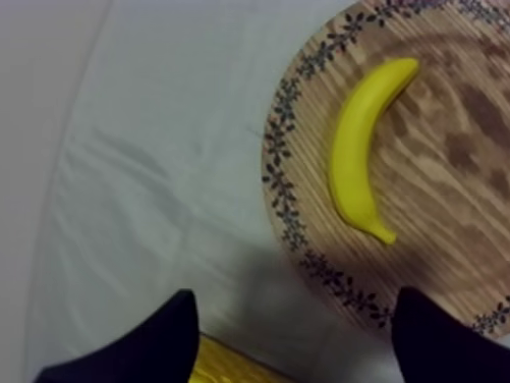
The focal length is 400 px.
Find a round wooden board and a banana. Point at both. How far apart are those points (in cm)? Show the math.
Round wooden board: at (500, 153), depth ≈ 30.5 cm
Banana: at (359, 151), depth ≈ 32.5 cm
Offset in the image plane ≈ 12.5 cm
Depth offset = 32.5 - 30.5 = 2.0 cm
Total distance = sqrt(offset in the image plane^2 + depth offset^2) = sqrt(12.5^2 + 2.0^2) = 12.7 cm
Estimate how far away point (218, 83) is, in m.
0.398
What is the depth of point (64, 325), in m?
0.488
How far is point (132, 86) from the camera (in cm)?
43.5
